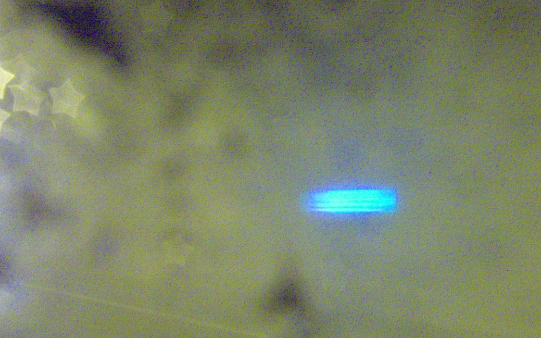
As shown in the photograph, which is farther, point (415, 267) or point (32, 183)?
point (32, 183)

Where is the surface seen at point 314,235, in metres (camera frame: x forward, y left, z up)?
(6.77, -0.59, -0.90)

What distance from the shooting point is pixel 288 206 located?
23.1 ft

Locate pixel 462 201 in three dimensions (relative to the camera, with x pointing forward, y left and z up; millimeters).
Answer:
(5812, -2168, -371)

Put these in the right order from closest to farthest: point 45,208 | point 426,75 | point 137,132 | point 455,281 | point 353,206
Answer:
point 455,281, point 426,75, point 353,206, point 137,132, point 45,208

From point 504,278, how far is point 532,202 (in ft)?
2.73

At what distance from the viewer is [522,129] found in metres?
5.52

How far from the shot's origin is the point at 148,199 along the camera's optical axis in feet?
28.6

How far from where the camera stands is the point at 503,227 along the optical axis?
555 centimetres

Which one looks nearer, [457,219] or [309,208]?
[457,219]

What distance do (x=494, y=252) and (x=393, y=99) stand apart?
2.08 meters

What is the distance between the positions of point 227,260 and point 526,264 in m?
3.94

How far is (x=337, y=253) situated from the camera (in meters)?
6.49

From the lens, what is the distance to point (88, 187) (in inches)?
389

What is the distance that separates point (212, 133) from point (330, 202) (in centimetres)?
242

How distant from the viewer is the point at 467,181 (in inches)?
229

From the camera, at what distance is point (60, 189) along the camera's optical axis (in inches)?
418

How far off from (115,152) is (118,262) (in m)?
2.16

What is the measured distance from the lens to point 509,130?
5.61 m

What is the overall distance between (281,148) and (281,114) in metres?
0.49

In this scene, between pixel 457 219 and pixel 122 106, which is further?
pixel 122 106

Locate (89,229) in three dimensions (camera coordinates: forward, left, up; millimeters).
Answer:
(9711, 3839, -1233)

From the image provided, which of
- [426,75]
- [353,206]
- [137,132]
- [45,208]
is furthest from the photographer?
[45,208]
